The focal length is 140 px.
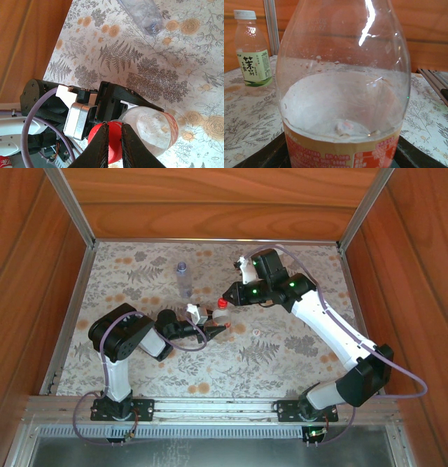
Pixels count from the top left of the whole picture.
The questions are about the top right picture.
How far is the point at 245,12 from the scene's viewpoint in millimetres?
286

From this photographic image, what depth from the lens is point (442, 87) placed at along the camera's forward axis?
0.449 meters

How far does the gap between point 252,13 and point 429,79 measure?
1.966 feet

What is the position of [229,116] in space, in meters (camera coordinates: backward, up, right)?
(-0.284, -0.069, -0.225)

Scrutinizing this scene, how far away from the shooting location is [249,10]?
0.292m

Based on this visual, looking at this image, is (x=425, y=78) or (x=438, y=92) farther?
(x=425, y=78)

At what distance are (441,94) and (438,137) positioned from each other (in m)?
0.202

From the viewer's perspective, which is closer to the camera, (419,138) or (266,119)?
(419,138)

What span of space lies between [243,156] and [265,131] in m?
0.051

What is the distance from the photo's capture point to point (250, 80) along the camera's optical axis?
13.14 inches

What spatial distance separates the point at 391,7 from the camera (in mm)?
528

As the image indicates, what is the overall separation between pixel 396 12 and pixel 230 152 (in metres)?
0.653

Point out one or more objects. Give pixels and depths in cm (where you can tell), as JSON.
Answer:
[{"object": "white cap", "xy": [245, 15], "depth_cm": 28.6}, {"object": "bottle", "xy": [343, 87]}]

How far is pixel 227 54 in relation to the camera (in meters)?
0.526

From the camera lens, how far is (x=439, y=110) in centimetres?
33.9

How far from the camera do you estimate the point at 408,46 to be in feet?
1.924

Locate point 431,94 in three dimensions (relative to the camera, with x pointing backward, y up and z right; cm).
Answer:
(-41.6, -3.2, 29.4)

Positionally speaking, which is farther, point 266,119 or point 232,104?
point 232,104
